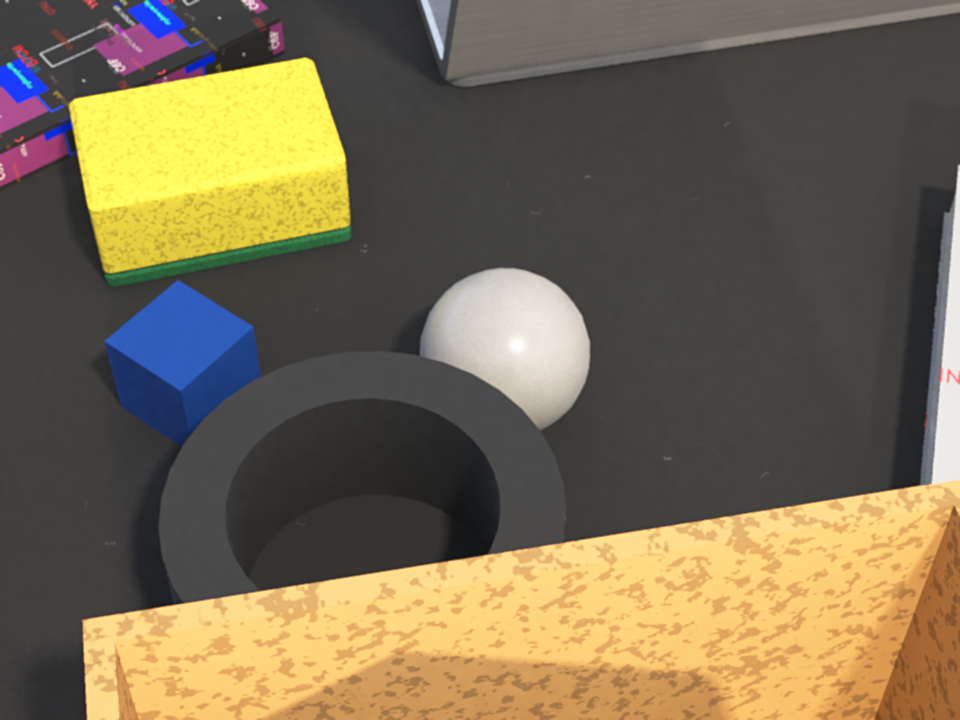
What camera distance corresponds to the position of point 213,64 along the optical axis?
2.118 feet

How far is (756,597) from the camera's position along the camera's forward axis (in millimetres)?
397

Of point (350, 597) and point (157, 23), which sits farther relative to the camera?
point (157, 23)

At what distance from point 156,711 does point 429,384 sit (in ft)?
0.480

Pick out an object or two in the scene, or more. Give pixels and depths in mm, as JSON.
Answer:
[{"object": "sponge", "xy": [211, 171], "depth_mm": 566}, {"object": "ball", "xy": [513, 339], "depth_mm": 506}]

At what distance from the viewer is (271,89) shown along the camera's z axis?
1.944 ft

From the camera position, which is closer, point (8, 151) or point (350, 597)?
point (350, 597)

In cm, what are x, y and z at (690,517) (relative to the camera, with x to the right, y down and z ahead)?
(6.5, 4.9, 52.5)

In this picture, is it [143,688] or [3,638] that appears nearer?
[143,688]

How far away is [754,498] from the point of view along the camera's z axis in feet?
1.738

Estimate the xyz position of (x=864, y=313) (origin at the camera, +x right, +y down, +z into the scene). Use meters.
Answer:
(0.131, -0.016, 0.580)

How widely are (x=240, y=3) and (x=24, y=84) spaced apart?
3.52 inches

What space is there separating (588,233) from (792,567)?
236mm

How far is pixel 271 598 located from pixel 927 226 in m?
0.331

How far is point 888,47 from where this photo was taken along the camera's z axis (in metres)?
0.670

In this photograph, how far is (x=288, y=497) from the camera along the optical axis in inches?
20.24

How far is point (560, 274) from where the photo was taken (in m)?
0.591

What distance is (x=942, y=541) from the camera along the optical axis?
1.286 feet
